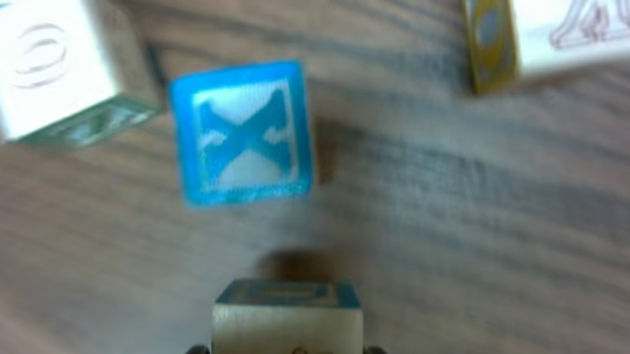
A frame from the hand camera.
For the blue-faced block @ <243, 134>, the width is 1 inch.
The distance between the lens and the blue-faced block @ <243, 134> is 4 inches.
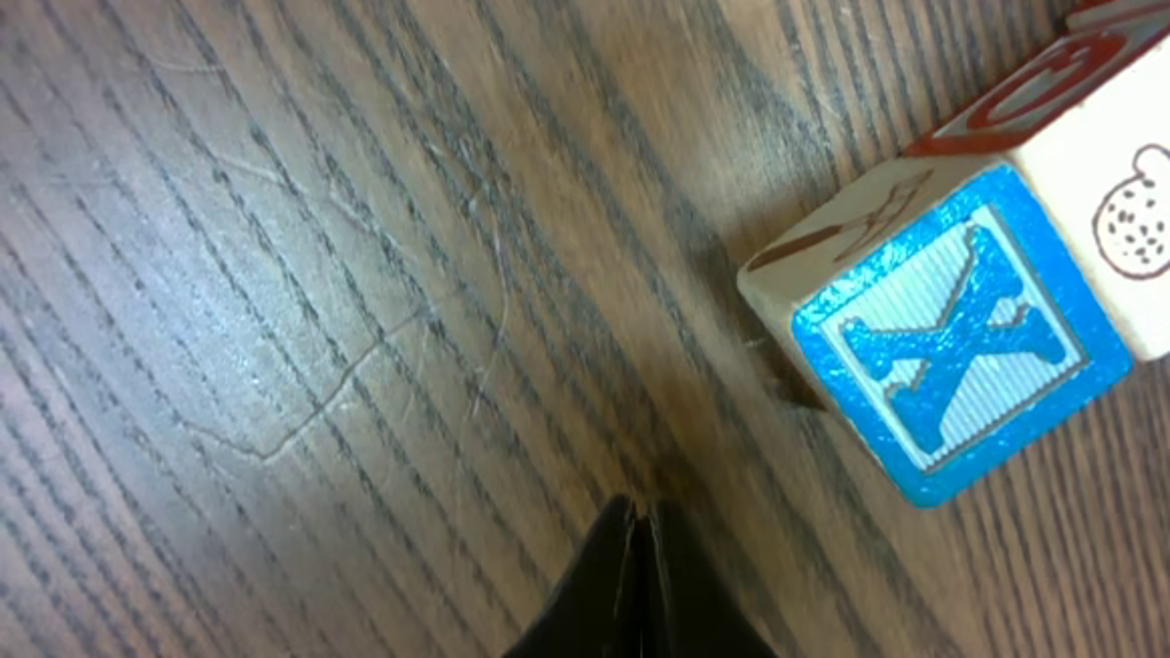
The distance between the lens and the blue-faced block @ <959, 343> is 3 inches.
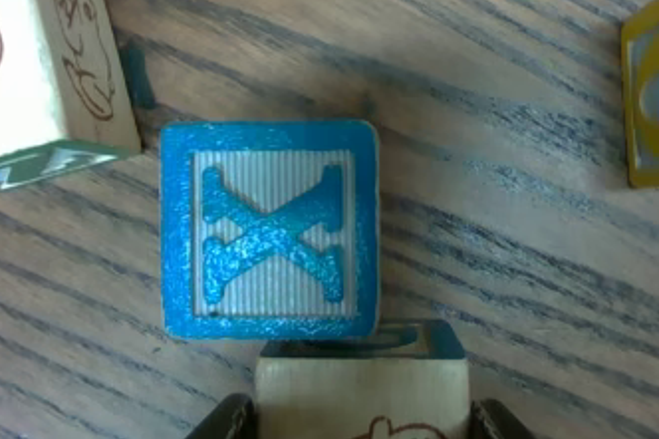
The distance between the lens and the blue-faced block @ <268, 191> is 3 inches.
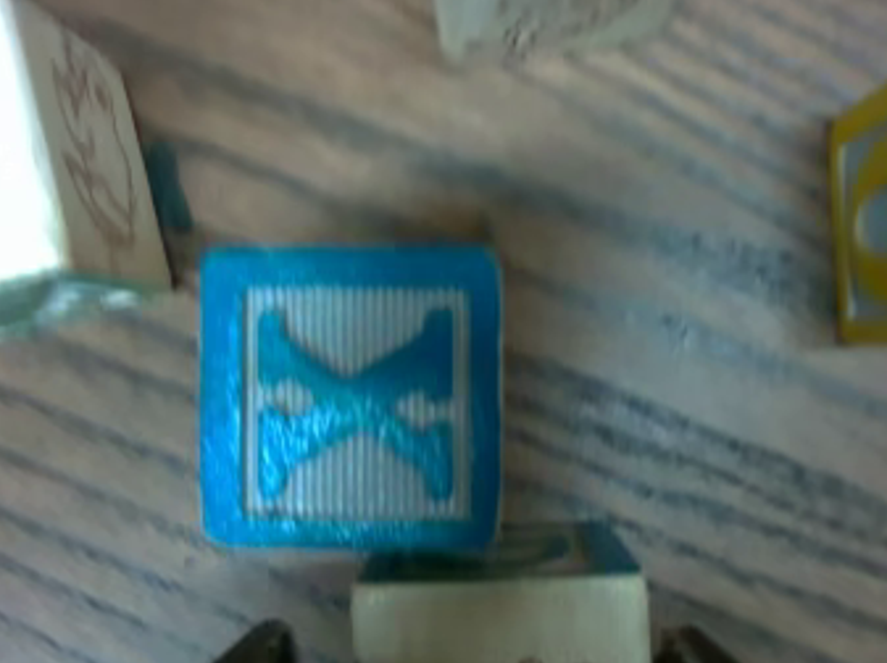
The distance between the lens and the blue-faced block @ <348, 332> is 3 inches.
